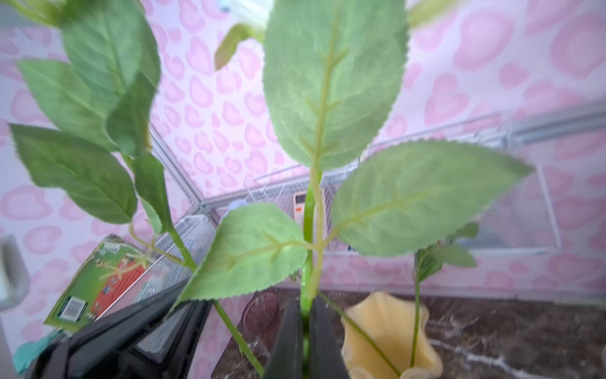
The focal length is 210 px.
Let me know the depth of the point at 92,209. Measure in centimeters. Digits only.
12
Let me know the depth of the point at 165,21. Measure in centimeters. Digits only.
47
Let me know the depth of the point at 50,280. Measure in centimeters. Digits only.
46
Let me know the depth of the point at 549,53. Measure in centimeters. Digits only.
31
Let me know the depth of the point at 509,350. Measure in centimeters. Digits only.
42
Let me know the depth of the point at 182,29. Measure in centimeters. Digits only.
47
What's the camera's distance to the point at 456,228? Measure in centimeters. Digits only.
6
